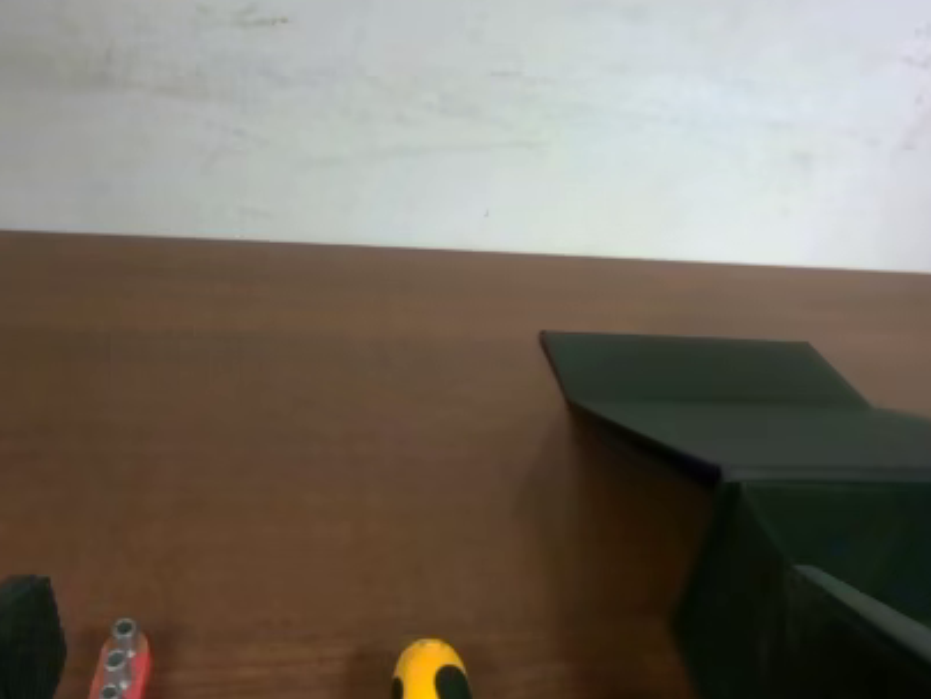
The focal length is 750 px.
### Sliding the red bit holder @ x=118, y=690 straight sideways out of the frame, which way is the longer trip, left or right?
right

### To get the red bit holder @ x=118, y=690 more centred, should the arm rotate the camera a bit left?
yes

